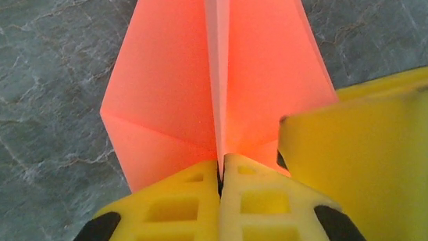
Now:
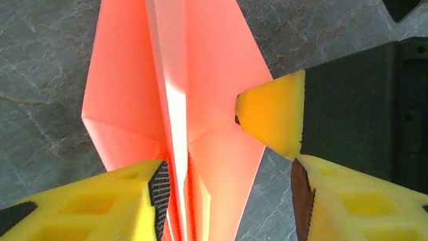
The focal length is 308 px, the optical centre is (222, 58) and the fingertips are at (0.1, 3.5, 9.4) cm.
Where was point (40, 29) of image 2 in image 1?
[10, 30]
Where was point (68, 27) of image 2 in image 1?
[45, 28]
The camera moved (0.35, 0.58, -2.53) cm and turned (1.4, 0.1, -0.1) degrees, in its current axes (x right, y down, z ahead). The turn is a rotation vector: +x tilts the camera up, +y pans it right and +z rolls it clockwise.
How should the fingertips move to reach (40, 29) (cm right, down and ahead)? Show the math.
In image 1: (10, 30)
Lens distortion: small
With the camera's turn undone = (10, 30) rotated by (-1.4, -0.1, 0.1) degrees = (10, 37)
Shift in x = 10 − 40 = -30 px
Pixels from centre = 10 − 222 = -212 px
Depth = (focal length × move right − pixels from centre × move ahead) ÷ shift = (308 × 0.35 − (-212) × (-2.53)) ÷ (-30) = (107.8 − 536.36) ÷ (-30) = -428.56 ÷ (-30) = 14.3 cm
Right of the camera ≈ -8.6 cm
Down from the camera ≈ -1.4 cm
From the fingertips = (right, down, depth) − fingertips = (-8.6, -1.4, 14.3) − (0.1, 3.5, 9.4) = (-8.7, -4.9, 4.9) cm
Between the fingers? no
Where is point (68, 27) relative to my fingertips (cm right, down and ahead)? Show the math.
In image 1: (45, 28)
Lens distortion: small
With the camera's turn undone = (45, 28) rotated by (-1.4, -0.1, 0.1) degrees = (45, 35)
Shift in x = 45 − 68 = -23 px
Pixels from centre = 45 − 222 = -177 px
Depth = (focal length × move right − pixels from centre × move ahead) ÷ shift = (308 × 0.35 − (-177) × (-2.53)) ÷ (-23) = (107.8 − 447.81) ÷ (-23) = -340.01 ÷ (-23) = 14.8 cm
Right of the camera = (x − centre x) × depth ÷ focal length = (68 − 222) × 14.8 ÷ 308 = -7.4 cm
Down from the camera = (y − centre y) × depth ÷ focal length = (27 − 58) × 14.8 ÷ 308 = -1.5 cm
From the fingertips = (right, down, depth) − fingertips = (-7.4, -1.5, 14.8) − (0.1, 3.5, 9.4) = (-7.5, -5.0, 5.4) cm
Between the fingers? no
